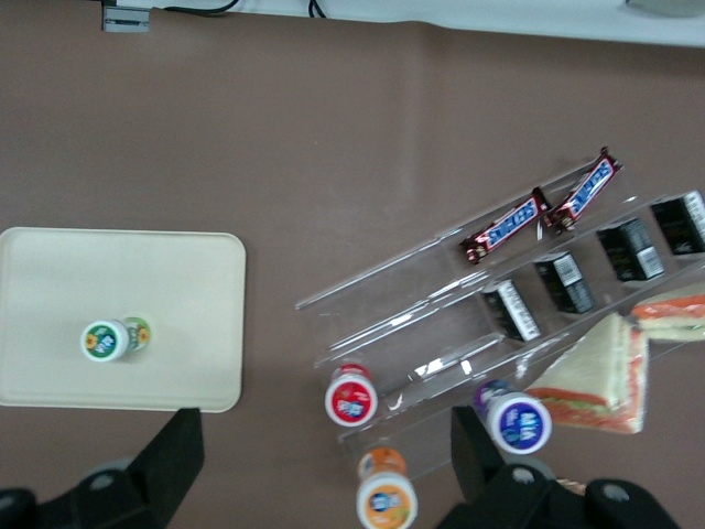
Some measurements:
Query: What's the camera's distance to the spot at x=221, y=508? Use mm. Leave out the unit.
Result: 625
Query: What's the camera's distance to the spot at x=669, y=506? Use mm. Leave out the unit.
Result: 620
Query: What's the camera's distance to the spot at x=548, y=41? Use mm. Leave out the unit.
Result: 655
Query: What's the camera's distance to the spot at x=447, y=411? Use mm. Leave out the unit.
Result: 624
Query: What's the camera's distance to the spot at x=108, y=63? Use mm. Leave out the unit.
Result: 658
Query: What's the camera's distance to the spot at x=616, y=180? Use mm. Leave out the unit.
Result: 643
